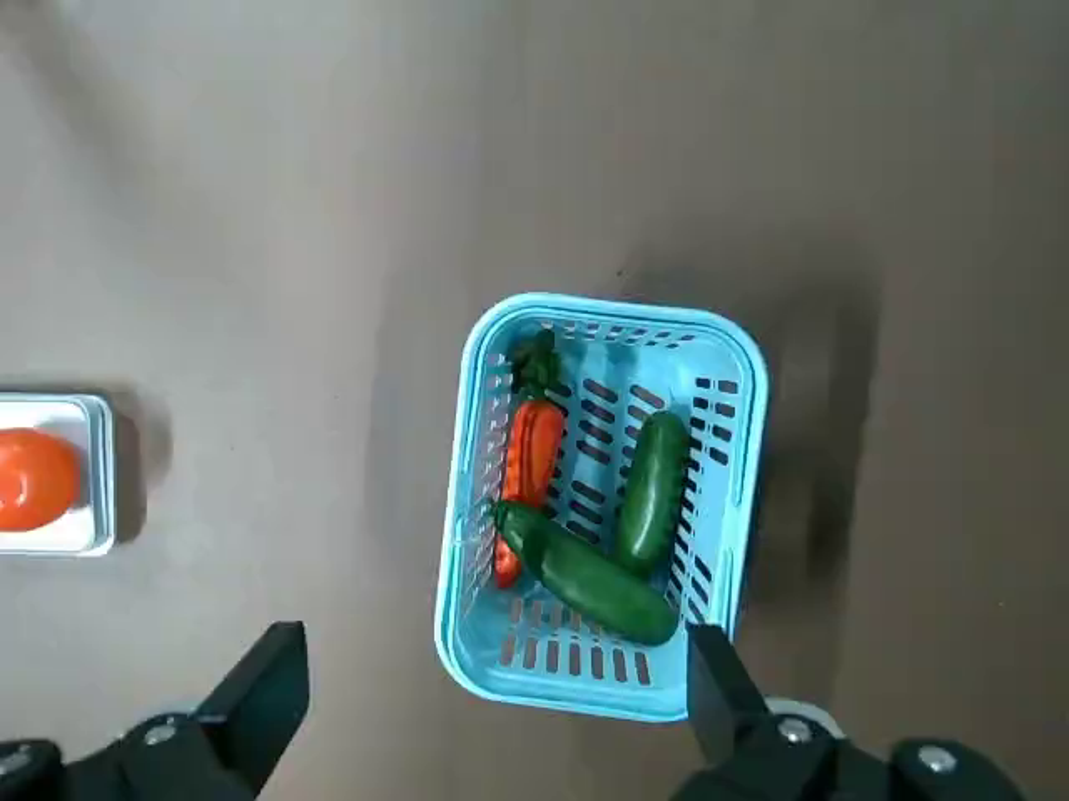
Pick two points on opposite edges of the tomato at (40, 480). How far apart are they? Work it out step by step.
Actual size: about 7.8 cm
Edges: (40, 431), (40, 526)
Apparent size = 526 - 431 = 95 px
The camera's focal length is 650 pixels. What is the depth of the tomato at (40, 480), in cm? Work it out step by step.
Depth = focal length * actual size / apparent size = 650 * 7.8 / 95 = 53.4 cm
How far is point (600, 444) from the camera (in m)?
0.57
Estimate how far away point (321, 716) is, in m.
0.60
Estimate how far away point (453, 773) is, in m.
0.60
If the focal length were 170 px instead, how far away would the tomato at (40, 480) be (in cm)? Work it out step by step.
Depth = focal length * actual size / apparent size = 170 * 7.8 / 95 = 14.0 cm
